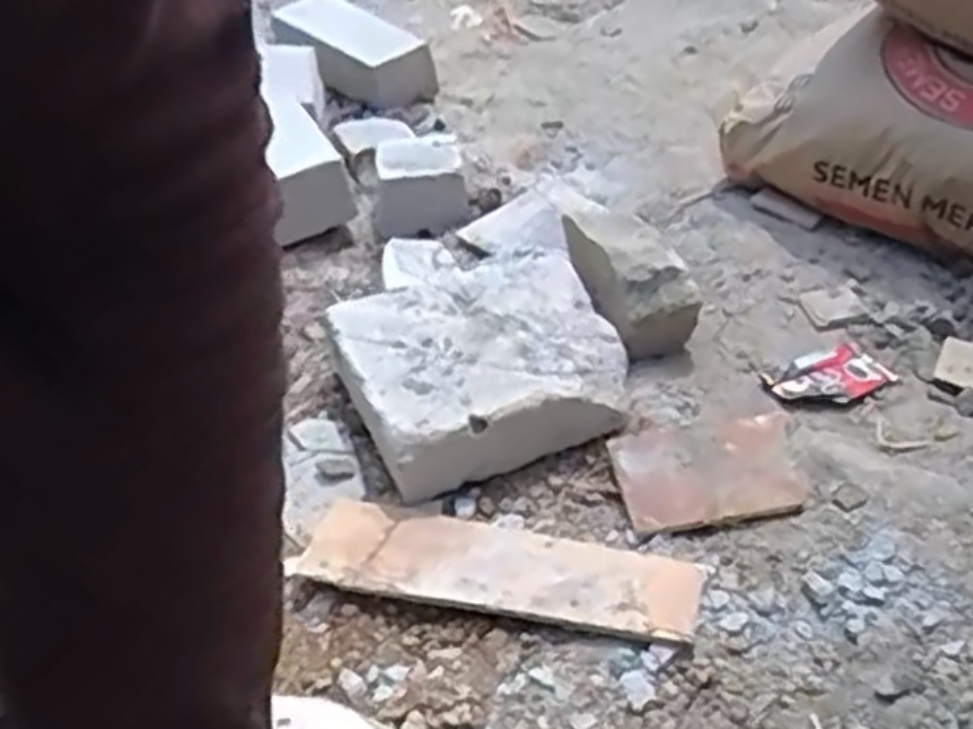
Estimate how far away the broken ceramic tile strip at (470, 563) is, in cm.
78.0
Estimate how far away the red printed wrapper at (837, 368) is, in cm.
96.0
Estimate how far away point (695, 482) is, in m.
0.855
